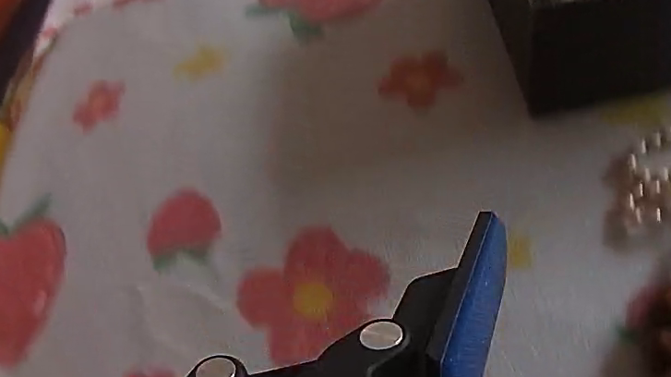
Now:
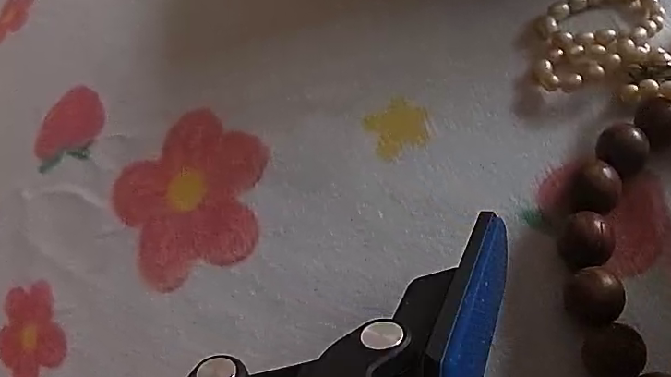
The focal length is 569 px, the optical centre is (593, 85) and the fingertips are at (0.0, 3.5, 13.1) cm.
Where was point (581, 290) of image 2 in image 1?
out of view
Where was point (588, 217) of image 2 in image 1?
[668, 332]
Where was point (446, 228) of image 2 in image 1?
[551, 341]
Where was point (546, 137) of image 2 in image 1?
[633, 265]
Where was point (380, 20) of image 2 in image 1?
[481, 154]
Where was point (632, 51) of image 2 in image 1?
out of view
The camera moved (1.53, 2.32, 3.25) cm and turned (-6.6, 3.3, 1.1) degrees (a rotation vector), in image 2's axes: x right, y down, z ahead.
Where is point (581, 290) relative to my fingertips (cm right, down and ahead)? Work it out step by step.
Same point in image 1: out of view, so can't triangulate
Depth by eye ≈ 11.9 cm
Right of the camera ≈ -0.3 cm
Down from the camera ≈ 4.5 cm
Offset = (right, down, depth) − fingertips = (-0.3, 4.5, 11.9) − (0.0, 3.5, 13.1) = (-0.3, 1.0, -1.2) cm
Between the fingers? yes
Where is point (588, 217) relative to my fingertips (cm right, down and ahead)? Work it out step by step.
Same point in image 1: (668, 332)
Lens distortion: too large to triangulate
Depth by eye ≈ 12.9 cm
Right of the camera = (x − centre x) × depth ÷ focal length = (588 − 593) × 12.9 ÷ 569 = -0.1 cm
Down from the camera = (y − centre y) × depth ÷ focal length = (217 − 85) × 12.9 ÷ 569 = 3.0 cm
Offset = (right, down, depth) − fingertips = (-0.1, 3.0, 12.9) − (0.0, 3.5, 13.1) = (-0.1, -0.5, -0.2) cm
Between the fingers? yes
